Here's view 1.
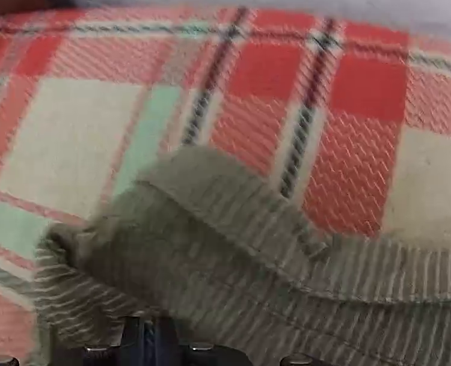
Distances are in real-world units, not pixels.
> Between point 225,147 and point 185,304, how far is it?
7.3 centimetres.
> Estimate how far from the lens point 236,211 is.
15.1 centimetres.
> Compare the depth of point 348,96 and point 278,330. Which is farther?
Point 348,96.
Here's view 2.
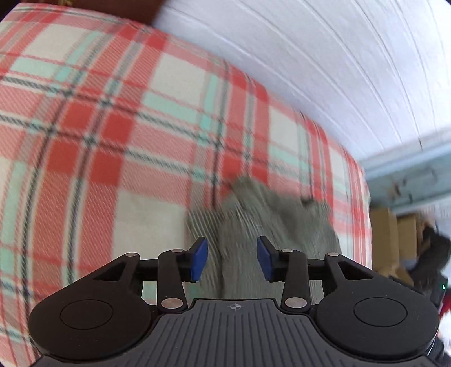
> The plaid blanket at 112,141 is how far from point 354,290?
23.3 centimetres.
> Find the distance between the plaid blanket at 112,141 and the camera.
19.3 centimetres.
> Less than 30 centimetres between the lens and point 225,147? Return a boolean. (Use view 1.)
True
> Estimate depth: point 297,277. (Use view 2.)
7.5 centimetres.
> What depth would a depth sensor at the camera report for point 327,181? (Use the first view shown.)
17.5 centimetres.
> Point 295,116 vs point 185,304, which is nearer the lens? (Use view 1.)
Point 185,304.
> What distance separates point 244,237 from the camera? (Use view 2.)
22.9 centimetres.
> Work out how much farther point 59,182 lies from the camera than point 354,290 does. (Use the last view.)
8.9 centimetres.
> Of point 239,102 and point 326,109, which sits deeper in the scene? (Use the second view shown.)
Point 326,109.
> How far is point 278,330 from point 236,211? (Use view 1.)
4.1 centimetres.
